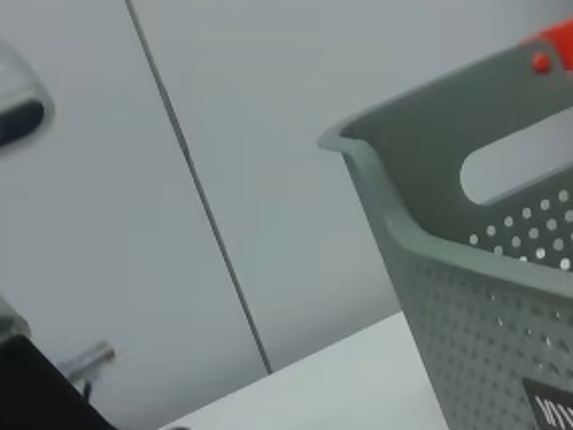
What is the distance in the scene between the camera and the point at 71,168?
82.1cm

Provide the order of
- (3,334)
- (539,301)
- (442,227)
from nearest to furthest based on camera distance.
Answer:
1. (539,301)
2. (3,334)
3. (442,227)

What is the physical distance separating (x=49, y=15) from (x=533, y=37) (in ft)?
1.149

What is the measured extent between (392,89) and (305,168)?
86 millimetres

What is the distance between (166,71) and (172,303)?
0.162 meters

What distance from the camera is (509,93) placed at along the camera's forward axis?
1.929ft

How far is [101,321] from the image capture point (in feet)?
2.753

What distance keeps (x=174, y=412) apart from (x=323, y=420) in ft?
0.503

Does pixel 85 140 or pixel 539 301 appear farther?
pixel 85 140

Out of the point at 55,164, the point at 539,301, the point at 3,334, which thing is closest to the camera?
the point at 539,301

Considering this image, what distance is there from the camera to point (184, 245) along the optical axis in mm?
853

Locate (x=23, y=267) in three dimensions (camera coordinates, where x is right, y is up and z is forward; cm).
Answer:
(-17.8, -3.6, 81.7)

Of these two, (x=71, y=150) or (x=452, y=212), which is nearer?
(x=452, y=212)

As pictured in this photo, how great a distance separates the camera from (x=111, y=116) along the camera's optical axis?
826mm

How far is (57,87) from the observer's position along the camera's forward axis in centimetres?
81.2

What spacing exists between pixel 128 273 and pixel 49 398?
0.373 m

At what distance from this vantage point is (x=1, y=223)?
809 millimetres

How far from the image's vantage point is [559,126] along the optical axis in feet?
3.083

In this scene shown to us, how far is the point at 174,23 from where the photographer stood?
834 millimetres

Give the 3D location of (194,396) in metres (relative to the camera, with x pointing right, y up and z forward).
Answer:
(-0.065, -0.130, 0.866)

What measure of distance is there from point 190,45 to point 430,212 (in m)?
0.316

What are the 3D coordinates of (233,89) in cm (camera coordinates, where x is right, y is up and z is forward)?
(-3.7, 8.7, 85.3)

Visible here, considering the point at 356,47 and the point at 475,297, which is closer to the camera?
the point at 475,297
